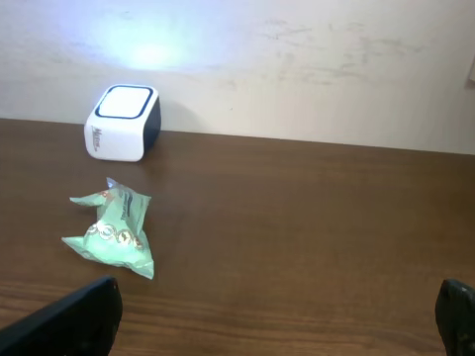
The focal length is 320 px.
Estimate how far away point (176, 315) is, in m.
0.276
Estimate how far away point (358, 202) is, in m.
0.452
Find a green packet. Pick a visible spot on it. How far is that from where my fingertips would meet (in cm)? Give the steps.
Where the fingertips would meet: at (276, 294), depth ≈ 9.5 cm
Green packet: at (114, 241), depth ≈ 29.8 cm
Ahead = object depth - fingertip depth = 29.8 - 9.5 = 20.3 cm
Right of the fingertips ≈ -15.2 cm
Down from the fingertips ≈ 2.6 cm
Total distance = sqrt(ahead^2 + right^2 + down^2) = sqrt(20.3^2 + (-15.2)^2 + 2.6^2) = 25.5 cm
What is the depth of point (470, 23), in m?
0.515
